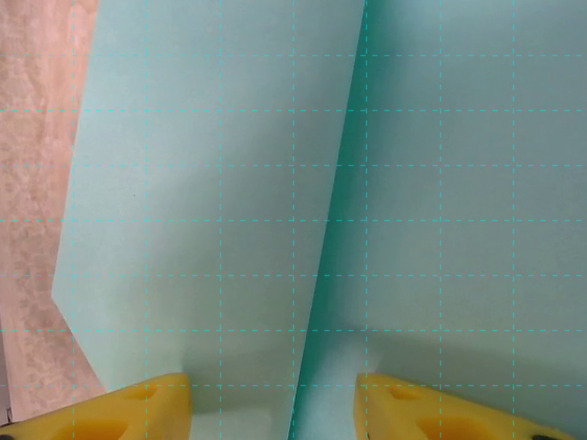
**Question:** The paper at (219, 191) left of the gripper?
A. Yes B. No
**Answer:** A

